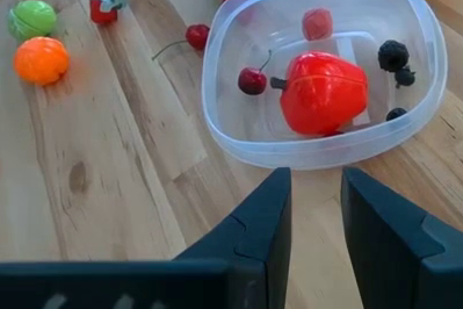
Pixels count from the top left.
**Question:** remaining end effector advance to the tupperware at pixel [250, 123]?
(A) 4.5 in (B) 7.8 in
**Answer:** B

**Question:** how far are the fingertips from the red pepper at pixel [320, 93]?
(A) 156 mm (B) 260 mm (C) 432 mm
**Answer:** A

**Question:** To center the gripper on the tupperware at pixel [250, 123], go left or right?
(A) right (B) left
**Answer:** B

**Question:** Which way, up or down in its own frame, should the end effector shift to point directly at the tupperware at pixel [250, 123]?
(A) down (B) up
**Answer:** A

